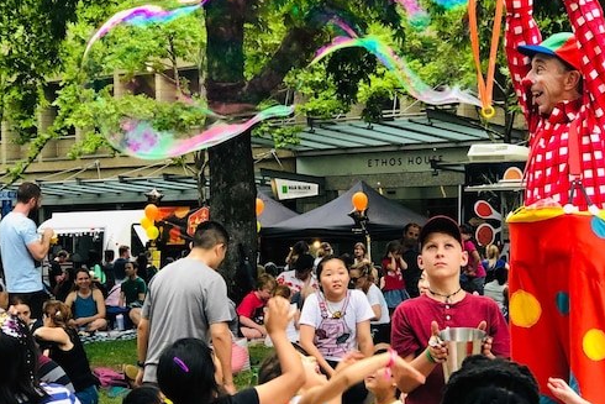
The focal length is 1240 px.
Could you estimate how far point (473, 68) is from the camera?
754cm

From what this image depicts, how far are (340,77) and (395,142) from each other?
849 inches

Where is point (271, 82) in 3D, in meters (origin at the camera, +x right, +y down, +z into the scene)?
(-0.22, -0.85, 8.78)

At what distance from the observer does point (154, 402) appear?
4994mm

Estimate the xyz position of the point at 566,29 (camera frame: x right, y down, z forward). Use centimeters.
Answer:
(293, -192, 1372)

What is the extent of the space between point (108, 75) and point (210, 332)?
84.1 inches

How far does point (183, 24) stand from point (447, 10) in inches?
73.4

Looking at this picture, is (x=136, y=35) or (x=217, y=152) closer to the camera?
(x=136, y=35)

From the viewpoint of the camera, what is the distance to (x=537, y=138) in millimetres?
4943

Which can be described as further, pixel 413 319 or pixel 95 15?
pixel 95 15

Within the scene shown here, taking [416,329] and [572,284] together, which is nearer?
[572,284]

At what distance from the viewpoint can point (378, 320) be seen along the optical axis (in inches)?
536

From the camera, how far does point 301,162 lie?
39.6 metres

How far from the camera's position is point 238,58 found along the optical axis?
338 inches

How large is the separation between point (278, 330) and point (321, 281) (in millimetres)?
4909

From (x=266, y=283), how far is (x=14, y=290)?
15.1 feet

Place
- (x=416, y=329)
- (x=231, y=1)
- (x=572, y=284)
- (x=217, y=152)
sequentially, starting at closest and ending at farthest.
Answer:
(x=572, y=284) → (x=416, y=329) → (x=231, y=1) → (x=217, y=152)

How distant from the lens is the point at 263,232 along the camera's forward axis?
2488 centimetres

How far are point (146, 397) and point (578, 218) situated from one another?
1.88m

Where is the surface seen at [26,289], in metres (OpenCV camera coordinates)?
(-2.24, 0.71, 10.05)

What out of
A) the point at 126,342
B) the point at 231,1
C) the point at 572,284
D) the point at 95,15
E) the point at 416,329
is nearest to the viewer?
the point at 572,284

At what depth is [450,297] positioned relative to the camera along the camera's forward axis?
5646mm

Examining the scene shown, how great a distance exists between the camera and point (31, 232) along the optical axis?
987 centimetres
